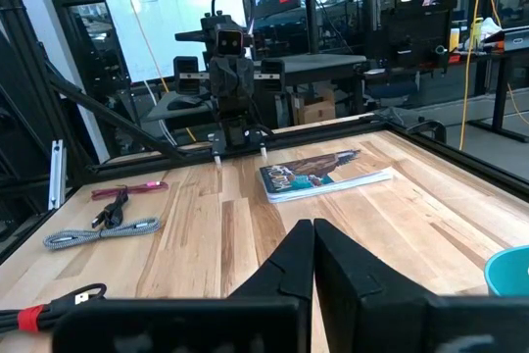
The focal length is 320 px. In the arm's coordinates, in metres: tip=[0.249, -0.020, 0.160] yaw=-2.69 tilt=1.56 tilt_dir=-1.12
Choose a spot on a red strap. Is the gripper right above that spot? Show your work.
Red strap: at (27, 314)
Spot straight below the gripper: below the picture
Gap right in the picture ≈ -0.280 m
Gap up in the picture ≈ 0.142 m
Picture right, in the arm's axes = (cos(yaw), sin(yaw)) = (cos(-2.69), sin(-2.69)) = (-0.900, -0.436)
Picture up, in the arm's axes = (-sin(yaw), cos(yaw)) = (0.436, -0.900)
Move = gap right * picture right + gap up * picture up = -0.280 * (-0.900, -0.436) + 0.142 * (0.436, -0.900) = (0.314, -0.006) m
New position = tip + move = (0.249, -0.020) + (0.314, -0.006) = (0.563, -0.026) m
Distance to move = sqrt(0.314^2 + (-0.006)^2) = 0.314 m
Lined up (within 0.02 m)? 0.314 >= 0.02, so no
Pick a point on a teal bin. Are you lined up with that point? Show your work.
Teal bin: at (508, 279)
Spot straight below the gripper: below the picture
Gap right in the picture ≈ 0.145 m
Gap up in the picture ≈ 0.101 m
Picture right, in the arm's axes = (cos(yaw), sin(yaw)) = (cos(-2.69), sin(-2.69)) = (-0.900, -0.436)
Picture up, in the arm's axes = (-sin(yaw), cos(yaw)) = (0.436, -0.900)
Move = gap right * picture right + gap up * picture up = 0.145 * (-0.900, -0.436) + 0.101 * (0.436, -0.900) = (-0.086, -0.154) m
New position = tip + move = (0.249, -0.020) + (-0.086, -0.154) = (0.163, -0.174) m
Distance to move = sqrt((-0.086)^2 + (-0.154)^2) = 0.176 m
Lined up (within 0.02 m)? 0.176 >= 0.02, so no
